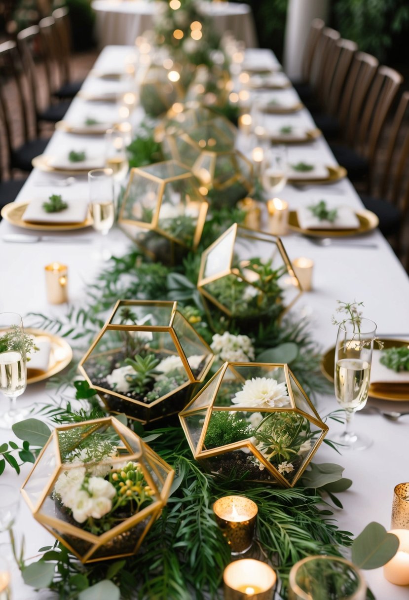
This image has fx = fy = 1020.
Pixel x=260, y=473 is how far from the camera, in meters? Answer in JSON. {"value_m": 1.77}
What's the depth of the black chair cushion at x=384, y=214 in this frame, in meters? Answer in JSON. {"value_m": 3.64}
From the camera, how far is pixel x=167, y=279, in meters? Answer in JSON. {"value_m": 2.39}
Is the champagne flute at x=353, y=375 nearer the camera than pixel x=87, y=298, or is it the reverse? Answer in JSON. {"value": "champagne flute at x=353, y=375"}
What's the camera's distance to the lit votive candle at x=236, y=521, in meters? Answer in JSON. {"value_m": 1.65}
